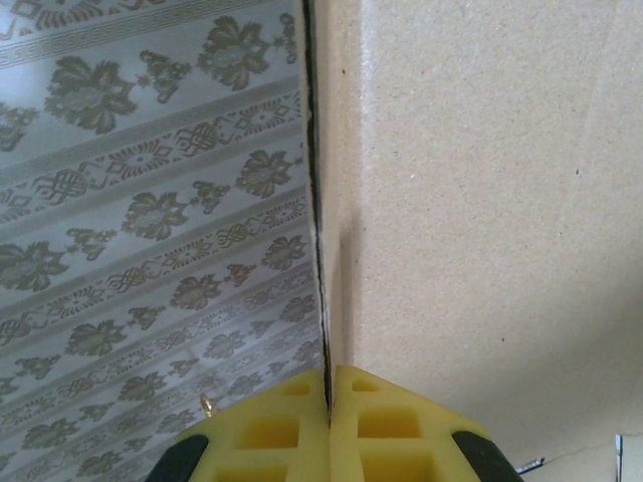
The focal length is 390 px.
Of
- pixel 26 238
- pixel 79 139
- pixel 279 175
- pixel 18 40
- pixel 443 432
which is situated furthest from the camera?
pixel 279 175

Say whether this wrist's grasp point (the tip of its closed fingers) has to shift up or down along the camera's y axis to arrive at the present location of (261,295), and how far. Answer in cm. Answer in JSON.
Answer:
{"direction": "down", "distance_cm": 5.0}

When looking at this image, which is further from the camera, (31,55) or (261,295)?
(261,295)

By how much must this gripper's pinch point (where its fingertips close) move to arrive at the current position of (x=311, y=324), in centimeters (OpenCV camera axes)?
(-2.4, 12.0, 63.3)

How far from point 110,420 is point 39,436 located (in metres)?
0.09

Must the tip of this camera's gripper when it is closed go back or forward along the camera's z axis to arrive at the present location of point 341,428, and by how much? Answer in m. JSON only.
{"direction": "back", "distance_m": 0.027}

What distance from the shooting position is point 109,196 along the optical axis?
1.312 ft

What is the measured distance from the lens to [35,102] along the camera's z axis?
0.32m

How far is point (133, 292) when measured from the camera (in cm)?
48.7

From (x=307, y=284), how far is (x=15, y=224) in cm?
39.5

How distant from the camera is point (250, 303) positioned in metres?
0.61

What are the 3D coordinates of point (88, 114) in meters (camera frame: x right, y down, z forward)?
(-0.211, -0.113, 0.347)

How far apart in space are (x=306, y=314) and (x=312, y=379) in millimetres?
626

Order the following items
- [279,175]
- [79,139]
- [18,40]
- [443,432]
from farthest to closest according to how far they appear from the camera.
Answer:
[279,175]
[79,139]
[18,40]
[443,432]

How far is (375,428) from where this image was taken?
73mm

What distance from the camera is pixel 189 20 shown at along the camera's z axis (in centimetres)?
34.2

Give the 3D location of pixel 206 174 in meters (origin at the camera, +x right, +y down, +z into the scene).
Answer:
(-0.132, -0.075, 0.440)

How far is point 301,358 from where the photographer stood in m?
0.78

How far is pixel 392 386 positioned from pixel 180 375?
24.79 inches

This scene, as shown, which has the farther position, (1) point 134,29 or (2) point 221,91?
(2) point 221,91

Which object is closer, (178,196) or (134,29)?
(134,29)

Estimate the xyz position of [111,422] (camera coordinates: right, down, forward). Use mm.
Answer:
(-336, 286, 612)

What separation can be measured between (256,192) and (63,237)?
21.2 cm

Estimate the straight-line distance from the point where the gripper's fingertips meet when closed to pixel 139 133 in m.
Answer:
0.36

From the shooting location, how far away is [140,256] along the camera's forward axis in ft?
1.51

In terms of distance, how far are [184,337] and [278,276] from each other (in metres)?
0.17

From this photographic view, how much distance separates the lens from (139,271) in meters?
0.47
